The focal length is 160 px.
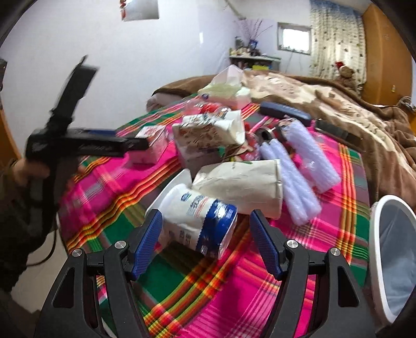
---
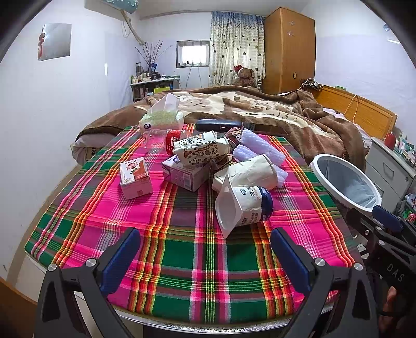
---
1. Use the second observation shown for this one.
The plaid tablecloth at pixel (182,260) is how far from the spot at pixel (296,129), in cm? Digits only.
80.9
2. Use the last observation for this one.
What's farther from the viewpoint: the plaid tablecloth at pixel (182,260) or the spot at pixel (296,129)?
spot at pixel (296,129)
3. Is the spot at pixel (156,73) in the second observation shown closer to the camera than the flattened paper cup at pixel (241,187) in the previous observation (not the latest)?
no
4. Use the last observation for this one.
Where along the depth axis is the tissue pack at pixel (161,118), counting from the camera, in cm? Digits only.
45.9
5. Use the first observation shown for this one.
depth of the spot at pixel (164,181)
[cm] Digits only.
22.2
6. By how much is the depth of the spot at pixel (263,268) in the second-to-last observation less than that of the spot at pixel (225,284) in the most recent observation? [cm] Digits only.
2.5
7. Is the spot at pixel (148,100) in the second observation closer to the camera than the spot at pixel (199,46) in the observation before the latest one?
yes
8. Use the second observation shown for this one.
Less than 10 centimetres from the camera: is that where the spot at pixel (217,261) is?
no
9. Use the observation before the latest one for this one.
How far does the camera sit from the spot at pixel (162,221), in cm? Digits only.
11.5
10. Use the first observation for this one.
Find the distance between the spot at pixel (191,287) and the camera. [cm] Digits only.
11.5
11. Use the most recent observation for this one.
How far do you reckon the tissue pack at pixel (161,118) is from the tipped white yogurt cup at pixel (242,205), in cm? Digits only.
40.2
